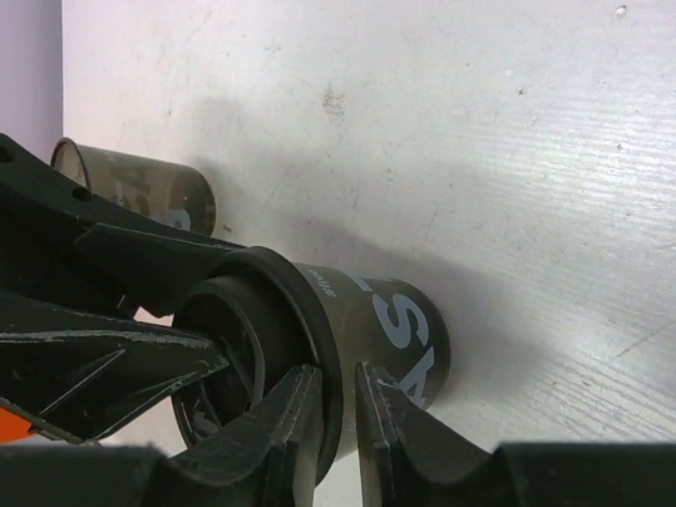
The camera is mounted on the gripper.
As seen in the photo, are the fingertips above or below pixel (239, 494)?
In the photo, the fingertips are above pixel (239, 494).
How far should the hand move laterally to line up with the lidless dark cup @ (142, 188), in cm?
12.0 cm left, more or less.
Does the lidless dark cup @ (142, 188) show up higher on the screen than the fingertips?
Yes.
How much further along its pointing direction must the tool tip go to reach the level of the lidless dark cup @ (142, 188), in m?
Roughly 0.166 m.
